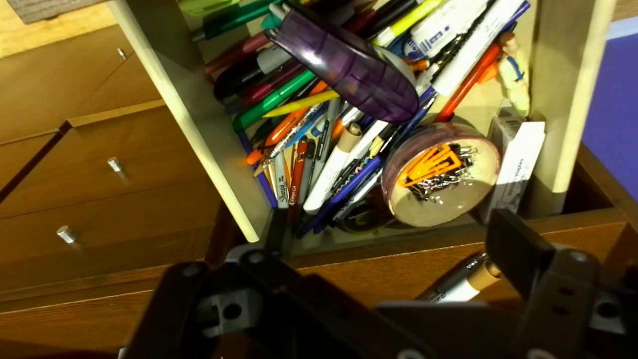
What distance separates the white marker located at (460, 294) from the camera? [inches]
Roughly 12.2 in.
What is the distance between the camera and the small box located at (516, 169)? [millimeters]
Roughly 333 mm.
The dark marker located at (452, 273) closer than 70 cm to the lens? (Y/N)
Y
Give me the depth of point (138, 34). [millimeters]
238 mm or so.
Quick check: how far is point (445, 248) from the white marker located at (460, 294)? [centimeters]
My estimate is 4.8 cm.
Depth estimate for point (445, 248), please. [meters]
0.294 m from the camera.
